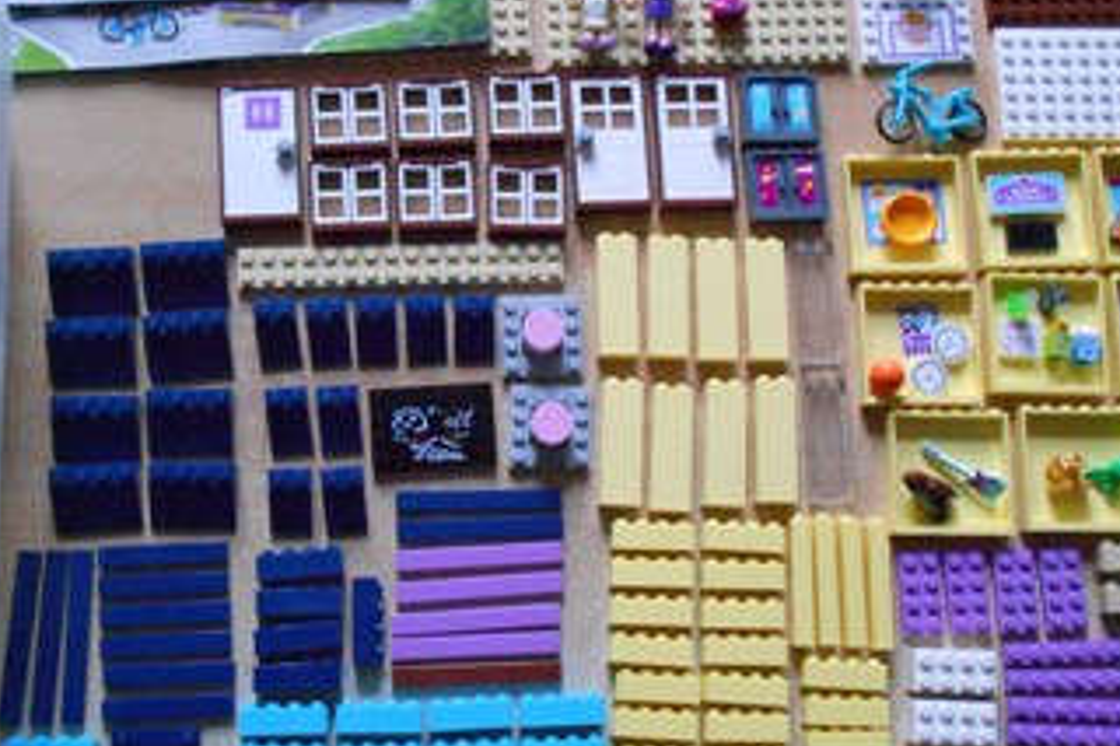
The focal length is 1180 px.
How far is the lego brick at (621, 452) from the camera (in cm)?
46.0
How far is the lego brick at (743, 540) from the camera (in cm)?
45.9
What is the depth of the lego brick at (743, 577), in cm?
45.7
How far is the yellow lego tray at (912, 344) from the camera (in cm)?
47.3
